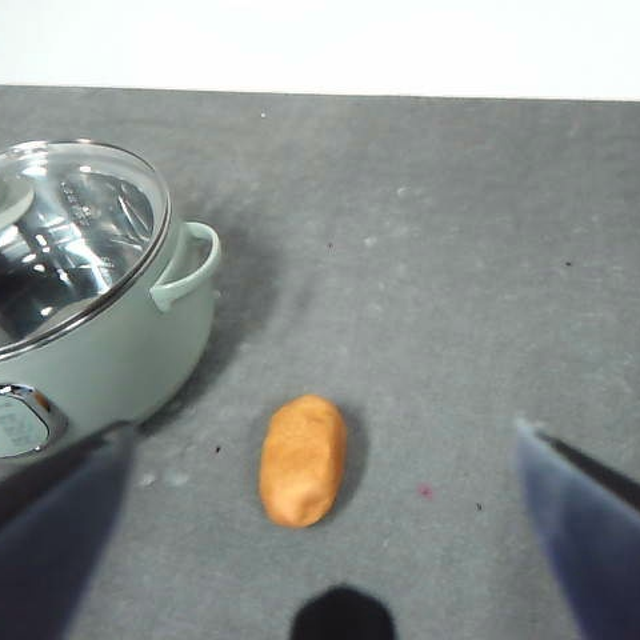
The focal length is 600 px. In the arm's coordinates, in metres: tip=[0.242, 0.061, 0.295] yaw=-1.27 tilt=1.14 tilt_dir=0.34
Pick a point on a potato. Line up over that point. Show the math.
Potato: at (303, 454)
Where the gripper would land: below the image
Gap right in the image ≈ -0.038 m
Gap up in the image ≈ 0.130 m
Image right, in the arm's axes = (cos(yaw), sin(yaw)) = (cos(-1.27), sin(-1.27)) = (0.296, -0.955)
Image up, in the arm's axes = (-sin(yaw), cos(yaw)) = (0.955, 0.296)
Move = gap right × image right + gap up × image up = -0.038 × (0.296, -0.955) + 0.130 × (0.955, 0.296) = (0.113, 0.075) m
Target = tip + move = (0.242, 0.061) + (0.113, 0.075) = (0.355, 0.136) m
Distance to move = √(0.113² + 0.075²) = 0.136 m
Lined up before moving (within 0.02 m)? 0.136 ≥ 0.02, so no
